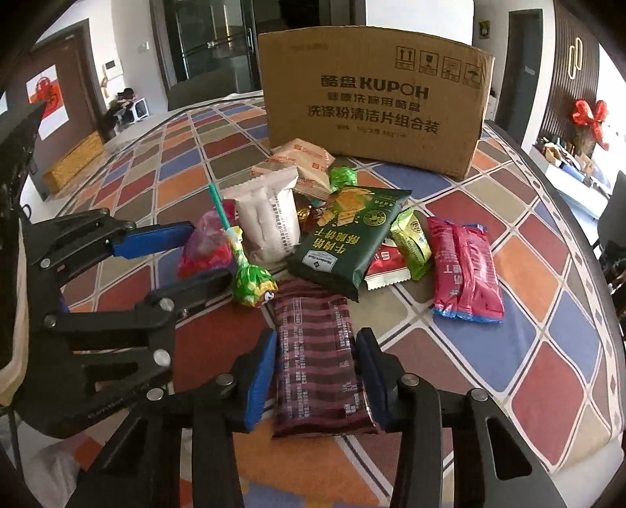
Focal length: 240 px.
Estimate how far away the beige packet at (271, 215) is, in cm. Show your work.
Physical span ≈ 5.4 cm
Edges: (257, 177), (287, 256)
Span in pixels = √((287 - 257)² + (256 - 177)²) = 85 px
Depth = focal length × physical span / span in pixels = 240 × 5.4 / 85 = 15.2 cm
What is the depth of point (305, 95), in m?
0.20
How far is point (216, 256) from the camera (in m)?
0.12
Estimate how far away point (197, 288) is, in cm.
11.2
